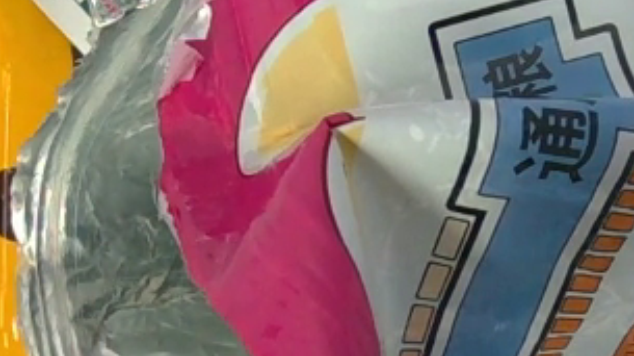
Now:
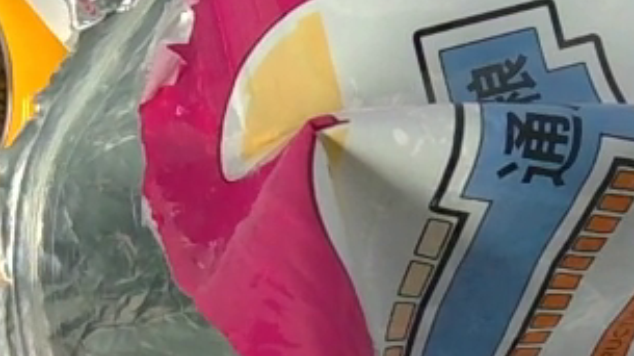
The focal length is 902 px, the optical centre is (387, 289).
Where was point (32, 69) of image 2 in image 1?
[11, 38]
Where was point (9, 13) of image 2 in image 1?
out of view
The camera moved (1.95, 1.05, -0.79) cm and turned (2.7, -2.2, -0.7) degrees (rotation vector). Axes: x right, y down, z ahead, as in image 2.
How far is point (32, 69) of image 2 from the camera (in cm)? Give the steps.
Match in image 1: (11, 38)
Lens distortion: small
Corrected for the turn = (11, 38) rotated by (-2.7, 2.2, 0.7) degrees = (58, 82)
Parallax in x = 58 − 32 = 26 px
Pixels from centre = 58 − 387 = -329 px
Depth = (focal length × move right − pixels from centre × move ahead) / parallax = (902 × 1.95 − (-329) × (-0.79)) / 26 = (1758.9 − 259.91) / 26 = 1498.99 / 26 = 57.7 cm
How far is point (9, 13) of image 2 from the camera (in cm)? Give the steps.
Match in image 1: out of view, so can't triangulate
Depth by eye ≈ 58.7 cm
